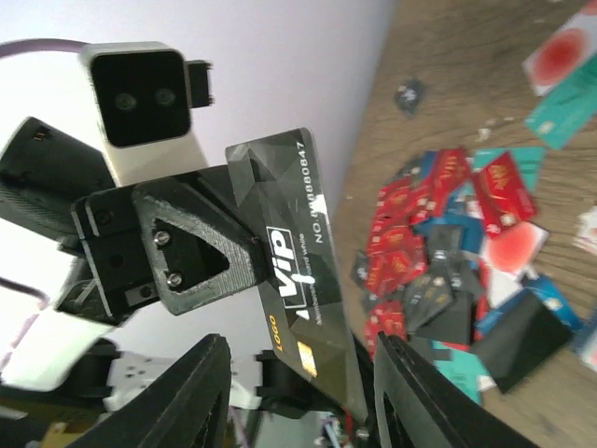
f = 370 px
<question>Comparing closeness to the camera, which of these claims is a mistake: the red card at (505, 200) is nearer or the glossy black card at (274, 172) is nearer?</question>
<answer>the red card is nearer</answer>
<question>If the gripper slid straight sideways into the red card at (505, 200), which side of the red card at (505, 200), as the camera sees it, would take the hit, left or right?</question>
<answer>left</answer>
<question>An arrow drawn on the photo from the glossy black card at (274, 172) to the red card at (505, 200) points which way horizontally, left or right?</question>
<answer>right</answer>
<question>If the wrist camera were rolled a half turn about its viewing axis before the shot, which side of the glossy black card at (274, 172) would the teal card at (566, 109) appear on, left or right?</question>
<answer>left</answer>
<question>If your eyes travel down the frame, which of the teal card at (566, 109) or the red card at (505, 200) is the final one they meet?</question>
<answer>the red card</answer>
